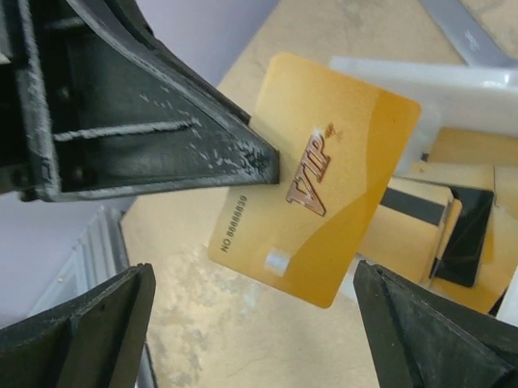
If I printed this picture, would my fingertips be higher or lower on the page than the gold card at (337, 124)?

Lower.

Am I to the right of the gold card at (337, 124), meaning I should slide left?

Nope

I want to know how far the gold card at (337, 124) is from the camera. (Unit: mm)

Approximately 140 mm.

